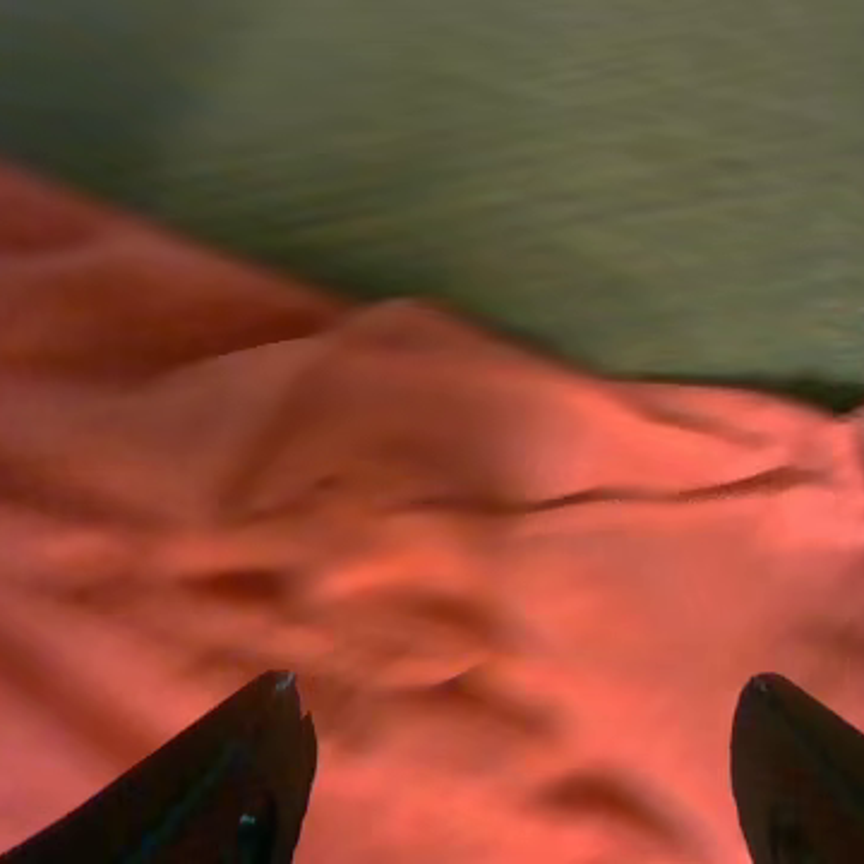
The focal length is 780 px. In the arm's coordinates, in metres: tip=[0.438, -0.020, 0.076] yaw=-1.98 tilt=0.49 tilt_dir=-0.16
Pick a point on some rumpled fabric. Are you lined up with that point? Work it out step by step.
Rumpled fabric: pixel (476, 553)
Going straight down, the gripper lands at: (568, 598)
Error right in the image ≈ -0.021 m
Error up in the image ≈ 0.009 m
Image right, in the arm's axes = (cos(yaw), sin(yaw)) = (cos(-1.98), sin(-1.98)) = (-0.398, -0.917)
Image up, in the arm's axes = (-sin(yaw), cos(yaw)) = (0.917, -0.398)
Move = error right · image right + error up · image up = -0.021 · (-0.398, -0.917) + 0.009 · (0.917, -0.398) = (0.017, 0.016) m
New position = tip + move = (0.438, -0.020) + (0.017, 0.016) = (0.455, -0.004) m
Distance to move = √(0.017² + 0.016²) = 0.023 m
Lined up (within 0.02 m)? 0.023 ≥ 0.02, so no
